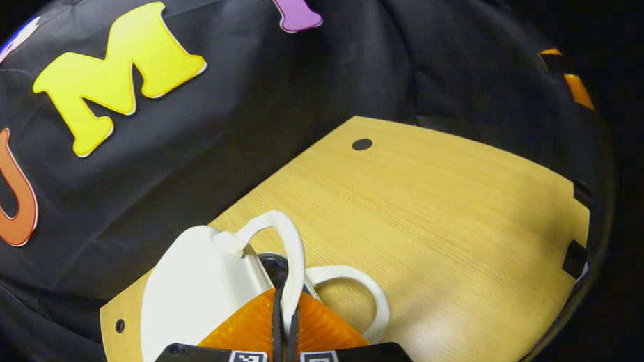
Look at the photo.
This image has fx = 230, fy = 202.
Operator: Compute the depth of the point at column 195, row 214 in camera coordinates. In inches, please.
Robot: The depth is 17.4 inches.
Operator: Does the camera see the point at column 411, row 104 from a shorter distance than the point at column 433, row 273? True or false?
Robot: False.
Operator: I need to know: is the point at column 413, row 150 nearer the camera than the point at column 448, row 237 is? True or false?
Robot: False.
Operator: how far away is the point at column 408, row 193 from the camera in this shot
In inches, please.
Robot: That's 16.3 inches.
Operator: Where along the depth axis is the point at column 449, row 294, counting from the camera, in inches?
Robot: Its depth is about 9.3 inches.
